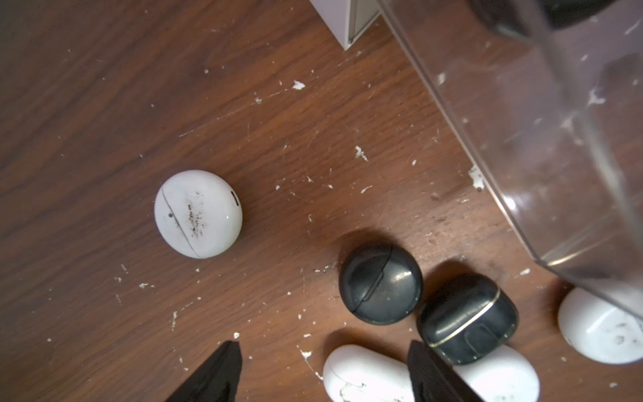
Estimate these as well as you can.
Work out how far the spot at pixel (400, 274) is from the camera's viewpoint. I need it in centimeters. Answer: 13
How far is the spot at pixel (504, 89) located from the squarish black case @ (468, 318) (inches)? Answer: 5
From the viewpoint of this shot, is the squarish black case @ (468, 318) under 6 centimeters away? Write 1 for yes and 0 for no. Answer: 0
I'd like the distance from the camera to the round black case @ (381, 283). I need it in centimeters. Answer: 13
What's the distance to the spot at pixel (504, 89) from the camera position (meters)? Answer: 0.12
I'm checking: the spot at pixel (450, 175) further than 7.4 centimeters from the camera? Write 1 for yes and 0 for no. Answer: 1
